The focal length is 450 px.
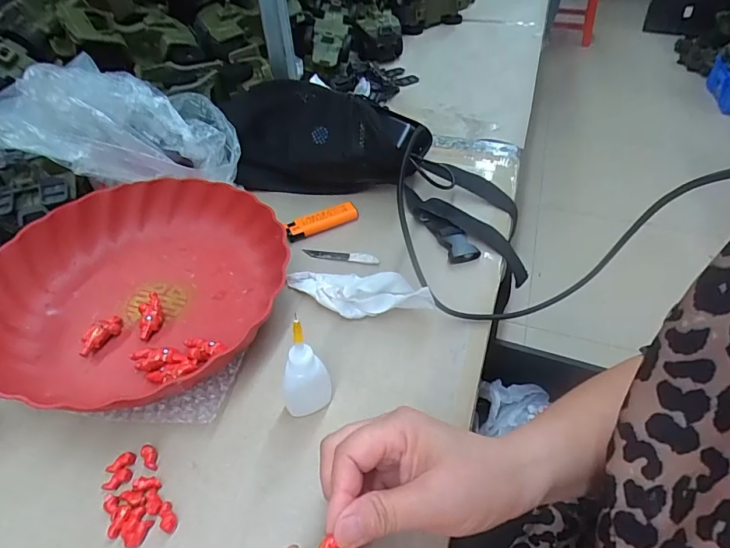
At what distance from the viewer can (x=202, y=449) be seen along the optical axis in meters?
0.31

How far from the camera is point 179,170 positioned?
1.464 ft

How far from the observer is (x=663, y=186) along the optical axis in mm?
2048

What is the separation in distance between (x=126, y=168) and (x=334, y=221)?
211 mm

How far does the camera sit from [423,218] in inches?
19.18

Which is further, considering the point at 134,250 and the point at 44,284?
the point at 134,250

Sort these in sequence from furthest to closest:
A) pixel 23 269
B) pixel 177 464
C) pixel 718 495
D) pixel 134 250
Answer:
pixel 134 250 → pixel 23 269 → pixel 177 464 → pixel 718 495

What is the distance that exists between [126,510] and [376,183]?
0.41 meters

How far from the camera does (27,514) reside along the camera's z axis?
29.2 centimetres

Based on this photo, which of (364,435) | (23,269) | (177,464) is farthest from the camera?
(23,269)

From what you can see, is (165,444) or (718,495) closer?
(718,495)

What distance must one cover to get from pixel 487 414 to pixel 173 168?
2.903 feet

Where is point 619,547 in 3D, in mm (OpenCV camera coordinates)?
(123, 132, 216)

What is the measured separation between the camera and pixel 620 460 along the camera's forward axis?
232mm

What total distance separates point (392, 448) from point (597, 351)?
119.7 centimetres

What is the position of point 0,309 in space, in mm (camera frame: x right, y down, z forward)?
(-300, 30, 368)

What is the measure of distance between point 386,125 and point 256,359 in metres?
0.29

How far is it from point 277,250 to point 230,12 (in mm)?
561

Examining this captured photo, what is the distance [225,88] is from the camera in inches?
25.32

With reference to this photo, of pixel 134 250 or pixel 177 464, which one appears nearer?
pixel 177 464

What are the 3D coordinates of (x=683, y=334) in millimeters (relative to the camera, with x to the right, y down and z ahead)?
(158, 30, 221)

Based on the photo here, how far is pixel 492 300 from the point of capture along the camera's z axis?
1.455ft

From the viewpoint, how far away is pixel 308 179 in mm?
549
